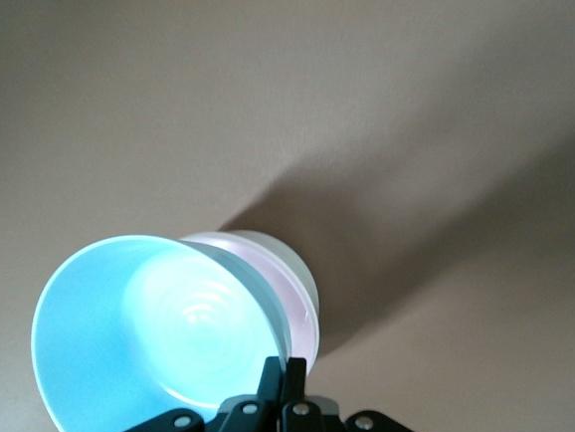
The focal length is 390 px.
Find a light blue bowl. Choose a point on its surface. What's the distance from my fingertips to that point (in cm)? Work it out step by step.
Where the fingertips would meet: at (287, 380), depth ≈ 16.4 cm
Light blue bowl: at (152, 325), depth ≈ 20.6 cm
Forward = object depth - fingertip depth = 20.6 - 16.4 = 4.2 cm
Right of the fingertips ≈ -7.5 cm
Down from the fingertips ≈ -1.4 cm
Distance = √(forward² + right² + down²) = √(4.2² + (-7.5)² + (-1.4)²) = 8.7 cm
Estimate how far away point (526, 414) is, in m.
0.257
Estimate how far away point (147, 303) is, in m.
0.204
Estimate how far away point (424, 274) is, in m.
0.250
